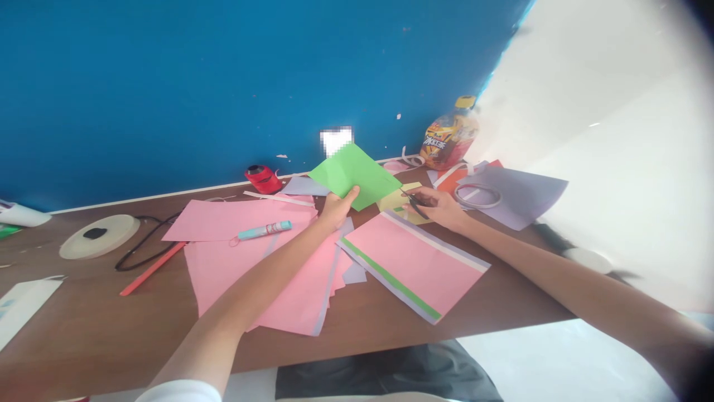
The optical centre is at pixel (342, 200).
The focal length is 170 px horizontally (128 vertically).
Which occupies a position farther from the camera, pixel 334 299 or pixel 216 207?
pixel 216 207

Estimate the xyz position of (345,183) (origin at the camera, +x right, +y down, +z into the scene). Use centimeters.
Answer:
(0.6, -4.6, 35.9)

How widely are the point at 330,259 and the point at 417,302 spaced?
0.158 meters

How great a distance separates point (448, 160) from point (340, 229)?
0.339 metres

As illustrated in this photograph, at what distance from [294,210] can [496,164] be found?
486mm

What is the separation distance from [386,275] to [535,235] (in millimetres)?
288

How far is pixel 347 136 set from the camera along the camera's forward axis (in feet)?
1.330

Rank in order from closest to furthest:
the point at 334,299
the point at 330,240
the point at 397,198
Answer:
the point at 334,299
the point at 330,240
the point at 397,198

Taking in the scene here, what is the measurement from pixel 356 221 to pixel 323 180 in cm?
13.9

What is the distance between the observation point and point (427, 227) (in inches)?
14.04

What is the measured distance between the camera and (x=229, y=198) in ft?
1.571

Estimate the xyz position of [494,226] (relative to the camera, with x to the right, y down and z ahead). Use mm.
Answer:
(301, 67, 346)

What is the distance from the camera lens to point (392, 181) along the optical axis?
341 mm

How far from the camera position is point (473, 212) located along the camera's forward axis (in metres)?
0.368

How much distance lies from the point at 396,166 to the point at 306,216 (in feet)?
1.012

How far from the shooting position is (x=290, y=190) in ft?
1.570

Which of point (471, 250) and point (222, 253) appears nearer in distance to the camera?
point (471, 250)

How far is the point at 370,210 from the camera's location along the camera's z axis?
0.397m

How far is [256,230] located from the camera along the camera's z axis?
0.368 m

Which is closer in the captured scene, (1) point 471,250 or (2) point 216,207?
(1) point 471,250

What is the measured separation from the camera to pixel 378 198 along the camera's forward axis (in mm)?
366

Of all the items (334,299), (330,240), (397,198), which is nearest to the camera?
(334,299)

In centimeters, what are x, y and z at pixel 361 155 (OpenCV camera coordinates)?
(3.8, -11.5, 33.4)
